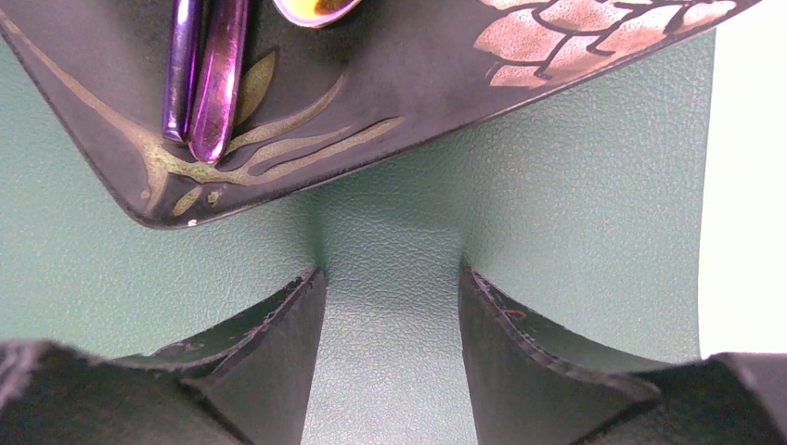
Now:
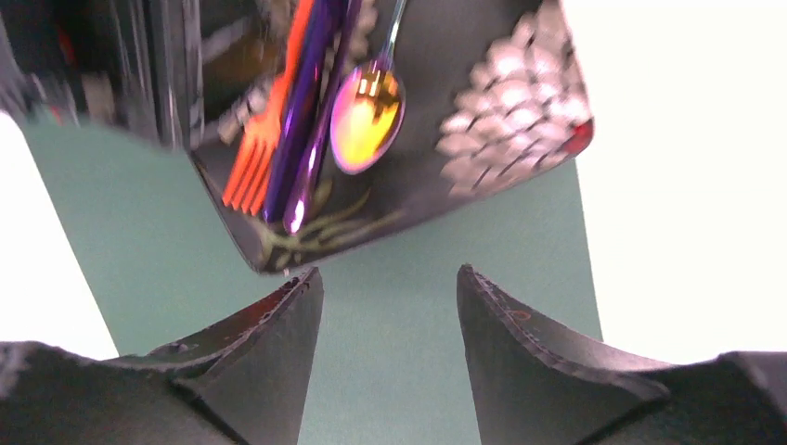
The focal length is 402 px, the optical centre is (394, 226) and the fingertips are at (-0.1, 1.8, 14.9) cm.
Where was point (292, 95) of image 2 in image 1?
out of view
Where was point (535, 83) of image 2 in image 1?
out of view
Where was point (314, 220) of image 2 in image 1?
[243, 130]
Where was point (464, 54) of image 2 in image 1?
out of view
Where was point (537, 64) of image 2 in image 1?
out of view
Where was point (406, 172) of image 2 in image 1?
[411, 42]
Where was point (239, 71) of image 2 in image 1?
out of view
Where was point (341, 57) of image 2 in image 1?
out of view
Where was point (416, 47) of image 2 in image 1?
out of view
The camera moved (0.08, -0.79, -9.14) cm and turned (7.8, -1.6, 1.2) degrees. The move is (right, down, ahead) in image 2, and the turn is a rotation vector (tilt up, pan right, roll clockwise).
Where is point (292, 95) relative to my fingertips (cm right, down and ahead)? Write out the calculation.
In image 1: out of view, so can't triangulate
Estimated depth ≈ 19.6 cm
Right of the camera = (x − centre x) × depth ÷ focal length = (292 − 394) × 19.6 ÷ 402 = -5.0 cm
Down from the camera = (y − centre y) × depth ÷ focal length = (95 − 226) × 19.6 ÷ 402 = -6.4 cm
Offset = (right, down, depth) − fingertips = (-5.0, -6.4, 19.6) − (-0.1, 1.8, 14.9) = (-4.9, -8.2, 4.7) cm
Would the fingertips close on that exact spot? no
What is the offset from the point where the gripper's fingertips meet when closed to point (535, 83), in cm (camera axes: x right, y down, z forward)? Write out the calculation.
In image 1: out of view, so can't triangulate
Estimated depth ≈ 19.3 cm
Right of the camera = (x − centre x) × depth ÷ focal length = (535 − 394) × 19.3 ÷ 402 = 6.8 cm
Down from the camera = (y − centre y) × depth ÷ focal length = (83 − 226) × 19.3 ÷ 402 = -6.9 cm
Offset = (right, down, depth) − fingertips = (6.8, -6.9, 19.3) − (-0.1, 1.8, 14.9) = (6.9, -8.7, 4.4) cm
Would the fingertips close on that exact spot? no
